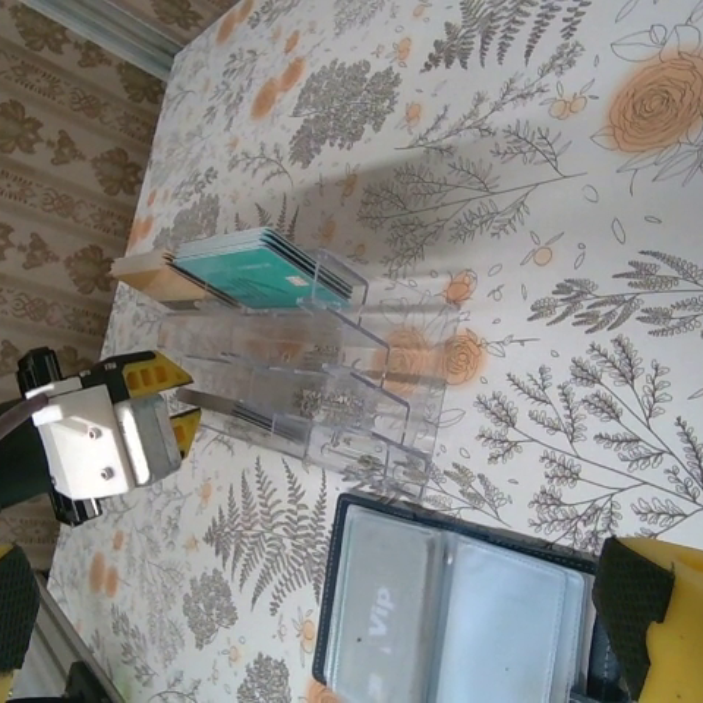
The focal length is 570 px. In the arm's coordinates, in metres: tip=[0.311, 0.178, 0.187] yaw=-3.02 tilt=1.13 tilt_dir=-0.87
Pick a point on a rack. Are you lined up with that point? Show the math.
Rack: pixel (337, 396)
Going straight down, the gripper lands at: (697, 580)
Error right in the image ≈ -0.173 m
Error up in the image ≈ 0.116 m
Image right, in the arm's axes = (cos(yaw), sin(yaw)) = (cos(-3.02), sin(-3.02)) = (-0.993, -0.121)
Image up, in the arm's axes = (-sin(yaw), cos(yaw)) = (0.121, -0.993)
Move = error right × image right + error up × image up = -0.173 × (-0.993, -0.121) + 0.116 × (0.121, -0.993) = (0.186, -0.094) m
Target = tip + move = (0.311, 0.178) + (0.186, -0.094) = (0.497, 0.084) m
Distance to move = √(0.186² + (-0.094)²) = 0.208 m
Lined up (within 0.02 m)? 0.208 ≥ 0.02, so no
